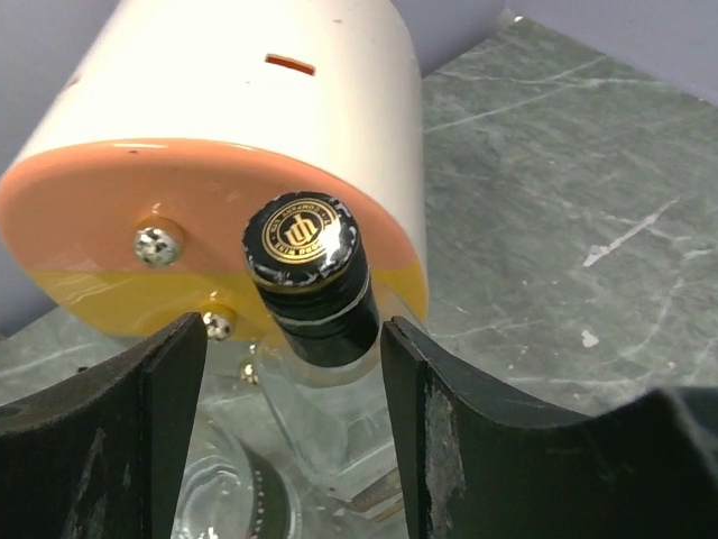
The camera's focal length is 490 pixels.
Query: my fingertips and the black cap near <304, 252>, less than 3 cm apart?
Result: no
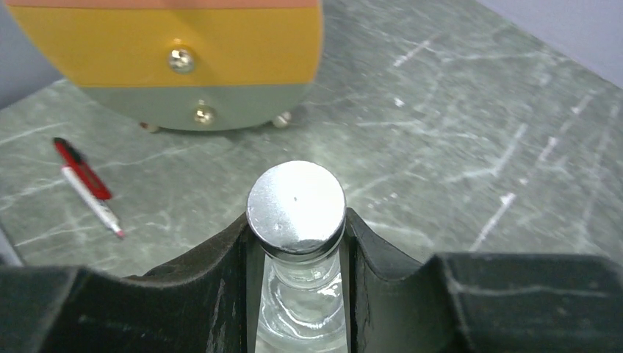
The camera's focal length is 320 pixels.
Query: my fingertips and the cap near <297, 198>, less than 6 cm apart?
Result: yes
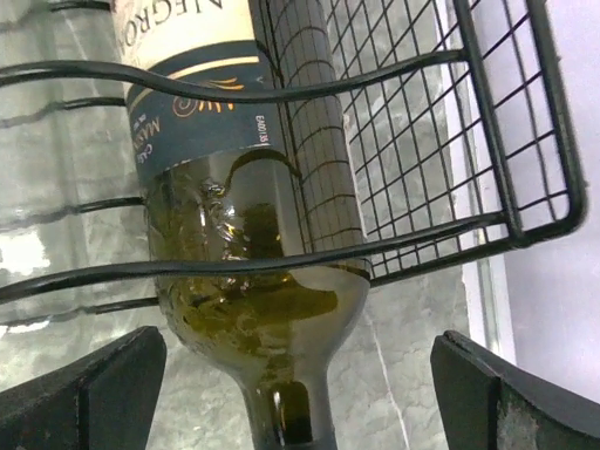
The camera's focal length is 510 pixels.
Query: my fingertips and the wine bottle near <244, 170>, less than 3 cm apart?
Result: no
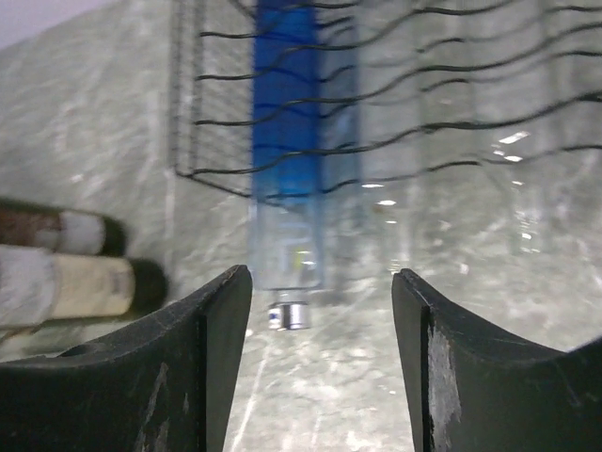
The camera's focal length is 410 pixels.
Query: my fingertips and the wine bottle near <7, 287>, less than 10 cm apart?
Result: no
